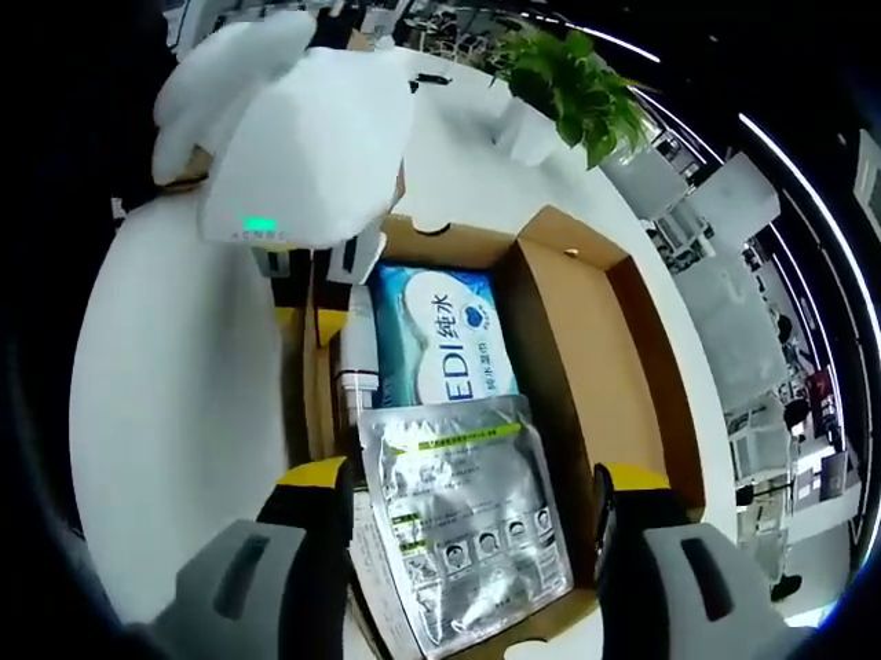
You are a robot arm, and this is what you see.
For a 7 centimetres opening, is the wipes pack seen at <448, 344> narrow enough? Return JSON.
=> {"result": false}
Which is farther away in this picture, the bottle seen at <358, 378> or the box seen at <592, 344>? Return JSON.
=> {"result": "box"}
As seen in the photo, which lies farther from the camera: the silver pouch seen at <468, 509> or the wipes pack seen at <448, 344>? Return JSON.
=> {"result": "wipes pack"}
